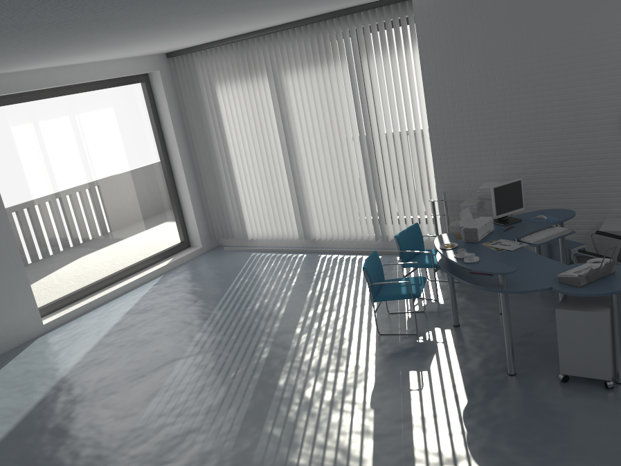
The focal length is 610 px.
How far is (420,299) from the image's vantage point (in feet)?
21.9

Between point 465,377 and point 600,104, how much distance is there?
11.0ft

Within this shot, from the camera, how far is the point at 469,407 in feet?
14.9

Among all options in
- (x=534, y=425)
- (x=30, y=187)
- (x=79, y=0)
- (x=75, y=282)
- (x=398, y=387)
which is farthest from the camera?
(x=75, y=282)

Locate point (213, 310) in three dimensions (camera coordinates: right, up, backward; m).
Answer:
(-1.19, -0.95, -7.48)

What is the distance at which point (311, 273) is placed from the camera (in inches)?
322

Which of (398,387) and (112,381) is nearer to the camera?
(398,387)

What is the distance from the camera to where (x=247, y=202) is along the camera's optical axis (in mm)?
9594

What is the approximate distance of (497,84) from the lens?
6883 mm

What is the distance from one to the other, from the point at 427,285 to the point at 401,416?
2.61 metres

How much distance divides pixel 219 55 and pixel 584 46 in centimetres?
492

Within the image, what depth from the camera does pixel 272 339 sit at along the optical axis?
635 cm

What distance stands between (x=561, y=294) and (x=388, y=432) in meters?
1.73

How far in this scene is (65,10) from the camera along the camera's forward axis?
3.69 meters

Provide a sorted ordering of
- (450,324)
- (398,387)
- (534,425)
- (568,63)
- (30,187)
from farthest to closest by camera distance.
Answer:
(30,187) > (568,63) > (450,324) > (398,387) > (534,425)

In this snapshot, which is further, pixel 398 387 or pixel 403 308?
pixel 403 308

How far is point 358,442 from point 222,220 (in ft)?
20.1

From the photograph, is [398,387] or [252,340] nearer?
[398,387]

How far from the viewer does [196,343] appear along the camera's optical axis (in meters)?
6.62

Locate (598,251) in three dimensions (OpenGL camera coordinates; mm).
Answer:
(2678, -175, -5740)

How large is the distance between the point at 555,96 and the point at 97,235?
20.7 ft

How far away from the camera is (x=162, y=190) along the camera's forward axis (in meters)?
9.87

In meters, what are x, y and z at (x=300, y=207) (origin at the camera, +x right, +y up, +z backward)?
(-0.15, 0.38, -9.04)
